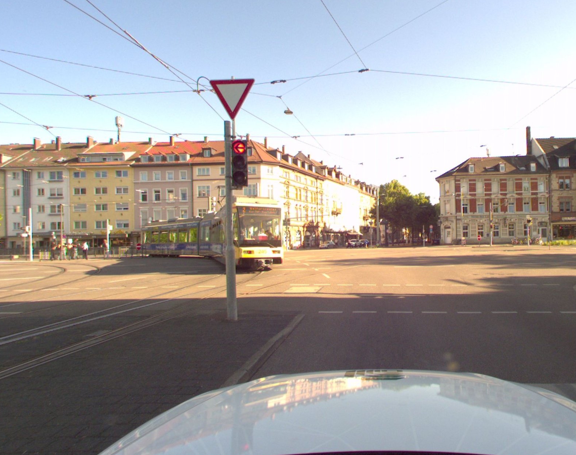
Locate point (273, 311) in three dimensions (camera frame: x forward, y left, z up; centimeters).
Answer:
(722, 21, -163)

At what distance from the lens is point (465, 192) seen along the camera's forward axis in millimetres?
52583

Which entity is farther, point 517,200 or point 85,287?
point 517,200

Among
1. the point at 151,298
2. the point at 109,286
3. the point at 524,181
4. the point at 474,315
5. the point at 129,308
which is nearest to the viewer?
the point at 474,315

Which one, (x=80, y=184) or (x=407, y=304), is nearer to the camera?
(x=407, y=304)

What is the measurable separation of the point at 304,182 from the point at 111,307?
6250 centimetres

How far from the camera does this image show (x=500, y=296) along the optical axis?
7.65m

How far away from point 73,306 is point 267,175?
5280 cm

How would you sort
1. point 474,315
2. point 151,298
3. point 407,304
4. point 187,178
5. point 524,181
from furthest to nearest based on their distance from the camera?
point 187,178, point 524,181, point 151,298, point 407,304, point 474,315

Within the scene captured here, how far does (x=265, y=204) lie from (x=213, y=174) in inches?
1894

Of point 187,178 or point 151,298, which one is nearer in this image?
point 151,298

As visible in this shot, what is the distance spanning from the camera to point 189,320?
6759mm

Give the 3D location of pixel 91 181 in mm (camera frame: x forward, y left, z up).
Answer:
(67620, 30758, 7470)

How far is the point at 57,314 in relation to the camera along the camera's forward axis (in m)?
8.24

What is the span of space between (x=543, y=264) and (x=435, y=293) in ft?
33.9

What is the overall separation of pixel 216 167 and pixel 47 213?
2889cm

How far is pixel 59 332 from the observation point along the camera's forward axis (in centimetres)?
660

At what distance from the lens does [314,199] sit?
73288 mm

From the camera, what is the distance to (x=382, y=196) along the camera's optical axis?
67.6 metres

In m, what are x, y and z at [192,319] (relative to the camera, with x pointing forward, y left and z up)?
(6.89, 1.60, -1.62)

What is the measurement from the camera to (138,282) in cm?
1403

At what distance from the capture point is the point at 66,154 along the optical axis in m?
72.1

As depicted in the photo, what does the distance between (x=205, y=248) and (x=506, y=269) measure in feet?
70.2
